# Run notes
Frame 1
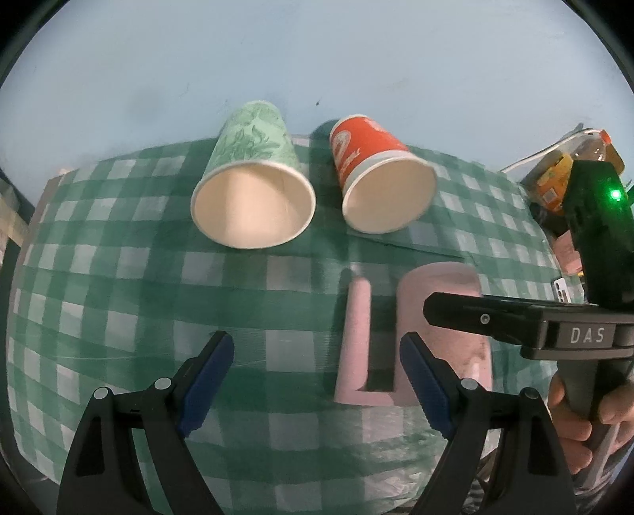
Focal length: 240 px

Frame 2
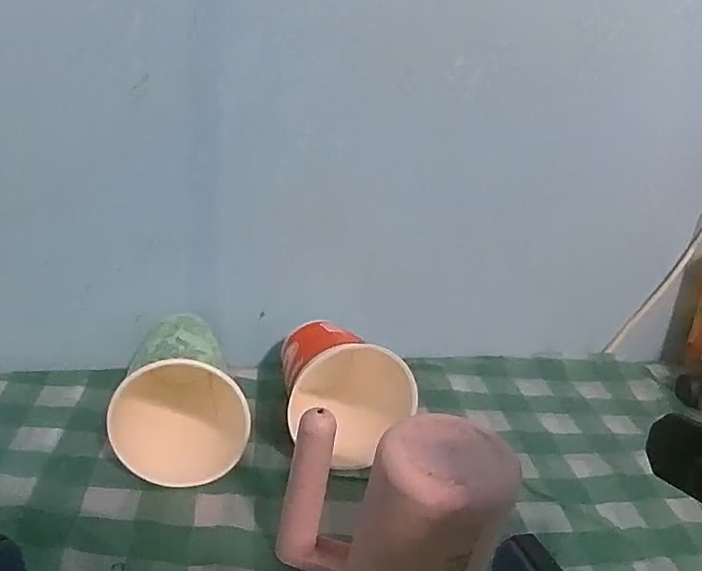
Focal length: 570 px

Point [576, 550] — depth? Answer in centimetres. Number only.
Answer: 31.5
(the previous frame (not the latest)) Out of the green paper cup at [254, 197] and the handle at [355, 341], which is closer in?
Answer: handle
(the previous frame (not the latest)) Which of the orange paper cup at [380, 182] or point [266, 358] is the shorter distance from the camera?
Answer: point [266, 358]
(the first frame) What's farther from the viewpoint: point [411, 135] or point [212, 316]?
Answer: point [411, 135]
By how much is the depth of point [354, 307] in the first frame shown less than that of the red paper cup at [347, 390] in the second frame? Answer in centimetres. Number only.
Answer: 20.1
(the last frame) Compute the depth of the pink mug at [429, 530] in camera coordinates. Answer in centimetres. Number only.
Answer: 21.6
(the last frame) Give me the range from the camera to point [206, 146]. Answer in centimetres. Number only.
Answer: 41.3
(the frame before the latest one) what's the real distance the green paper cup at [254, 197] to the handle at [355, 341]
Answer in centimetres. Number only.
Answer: 14.2
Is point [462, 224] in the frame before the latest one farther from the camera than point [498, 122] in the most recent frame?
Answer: no
